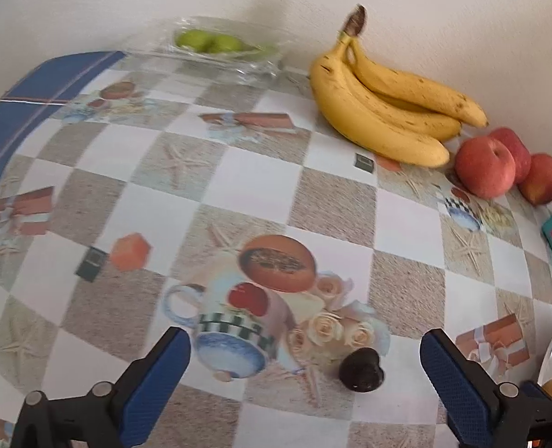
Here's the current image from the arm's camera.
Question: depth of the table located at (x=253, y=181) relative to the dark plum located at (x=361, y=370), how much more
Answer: 8.5 cm

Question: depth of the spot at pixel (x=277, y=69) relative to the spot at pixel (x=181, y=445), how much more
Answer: 14.8 cm

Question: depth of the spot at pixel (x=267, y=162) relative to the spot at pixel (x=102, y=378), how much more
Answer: 10.4 cm

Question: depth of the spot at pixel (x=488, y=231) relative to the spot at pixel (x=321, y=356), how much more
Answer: 7.6 cm

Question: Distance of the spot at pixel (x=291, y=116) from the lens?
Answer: 28.2 cm

